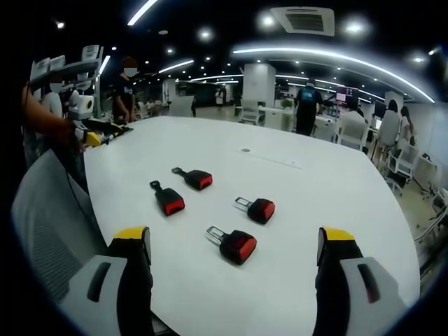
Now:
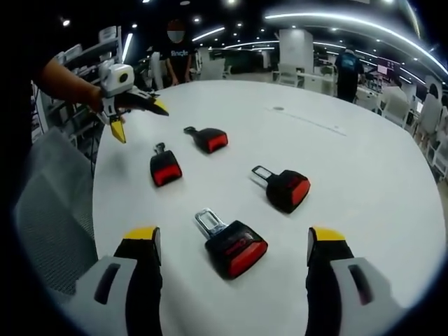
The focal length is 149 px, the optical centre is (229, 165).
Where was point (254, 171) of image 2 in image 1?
[236, 201]
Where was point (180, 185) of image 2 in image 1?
[184, 213]
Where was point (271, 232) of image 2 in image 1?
[256, 235]
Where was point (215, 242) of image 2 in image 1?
[226, 242]
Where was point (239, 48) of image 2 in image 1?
[204, 81]
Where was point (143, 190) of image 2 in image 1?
[153, 219]
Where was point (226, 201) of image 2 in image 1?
[222, 221]
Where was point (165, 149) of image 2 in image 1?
[162, 186]
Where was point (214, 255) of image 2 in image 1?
[226, 250]
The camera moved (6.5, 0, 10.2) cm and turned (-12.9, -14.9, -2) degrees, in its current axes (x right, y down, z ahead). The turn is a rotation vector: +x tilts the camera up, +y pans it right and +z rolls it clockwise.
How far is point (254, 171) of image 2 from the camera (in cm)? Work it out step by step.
Match in image 1: (236, 201)
Lens distortion: small
Without the rotation = (236, 201) rotated by (12.9, 14.9, 2) degrees = (275, 168)
Disparity in x = 275 - 254 = 21 px
Pixels from centre = 275 - 229 = 46 px
Depth = (focal length * move right - pixels from centre * move ahead) / disparity = (149 * 6.5 - 46 * 10.2) / 21 = (968.5 - 469.2) / 21 = 499.3 / 21 = 23.8 cm
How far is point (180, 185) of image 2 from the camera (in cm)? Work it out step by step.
Match in image 1: (184, 213)
Lens distortion: small
Without the rotation = (184, 213) rotated by (12.9, 14.9, 2) degrees = (224, 176)
Disparity in x = 224 - 180 = 44 px
Pixels from centre = 224 - 229 = -5 px
Depth = (focal length * move right - pixels from centre * move ahead) / disparity = (149 * 6.5 - (-5) * 10.2) / 44 = (968.5 - (-51)) / 44 = 1019.5 / 44 = 23.2 cm
